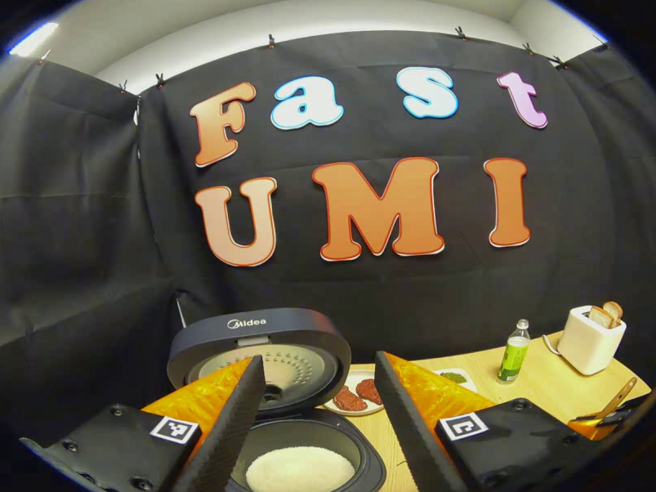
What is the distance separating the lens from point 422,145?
2.344ft

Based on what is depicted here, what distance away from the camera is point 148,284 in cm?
80.9

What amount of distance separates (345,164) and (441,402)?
2.477ft

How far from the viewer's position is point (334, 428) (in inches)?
11.75

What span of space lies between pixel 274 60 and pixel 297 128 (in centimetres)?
40.6

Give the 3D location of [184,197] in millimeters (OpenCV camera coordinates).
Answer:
(-569, -222, 911)

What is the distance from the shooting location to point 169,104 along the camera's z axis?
2.847 feet

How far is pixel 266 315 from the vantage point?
0.806 ft

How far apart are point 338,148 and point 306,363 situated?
2.293 ft

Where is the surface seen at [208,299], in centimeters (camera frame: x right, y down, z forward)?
(-49.2, 25.3, 98.3)

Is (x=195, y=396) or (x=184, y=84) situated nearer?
(x=195, y=396)

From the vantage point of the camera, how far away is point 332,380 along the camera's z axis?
1.043ft

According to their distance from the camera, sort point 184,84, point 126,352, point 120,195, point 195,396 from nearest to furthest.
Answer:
1. point 195,396
2. point 126,352
3. point 120,195
4. point 184,84

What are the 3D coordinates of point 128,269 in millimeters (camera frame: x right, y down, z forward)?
(-705, 94, 728)

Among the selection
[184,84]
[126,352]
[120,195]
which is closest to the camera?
[126,352]

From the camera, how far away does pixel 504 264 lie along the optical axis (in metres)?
0.704

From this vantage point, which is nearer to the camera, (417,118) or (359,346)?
(417,118)

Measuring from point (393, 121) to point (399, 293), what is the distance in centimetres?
61.5

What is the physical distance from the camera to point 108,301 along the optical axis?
1.936 feet

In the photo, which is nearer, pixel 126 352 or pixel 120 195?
pixel 126 352

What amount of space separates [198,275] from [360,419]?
84.3 centimetres

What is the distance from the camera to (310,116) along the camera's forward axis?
0.775 meters

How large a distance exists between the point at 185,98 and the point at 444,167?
1.097 metres
